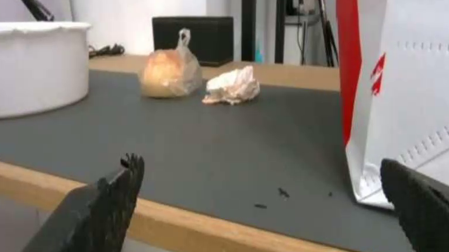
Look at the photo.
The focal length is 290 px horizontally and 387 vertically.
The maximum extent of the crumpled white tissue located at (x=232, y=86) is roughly 3.6 inches.
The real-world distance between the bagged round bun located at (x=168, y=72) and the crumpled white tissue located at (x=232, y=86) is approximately 4.4 inches.
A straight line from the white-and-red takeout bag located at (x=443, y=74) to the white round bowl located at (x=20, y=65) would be 19.1 inches long.
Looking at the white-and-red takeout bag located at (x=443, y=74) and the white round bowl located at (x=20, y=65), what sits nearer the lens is the white-and-red takeout bag.
